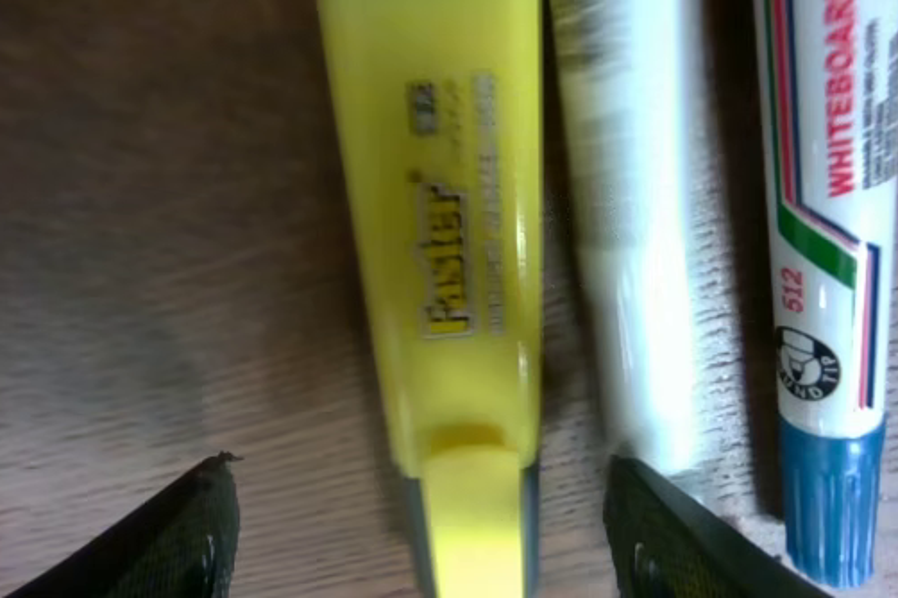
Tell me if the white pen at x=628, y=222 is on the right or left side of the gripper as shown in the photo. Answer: right
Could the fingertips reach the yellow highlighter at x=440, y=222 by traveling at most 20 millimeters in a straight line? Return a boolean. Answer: false
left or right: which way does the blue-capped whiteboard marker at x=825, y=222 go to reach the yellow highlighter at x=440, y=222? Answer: left
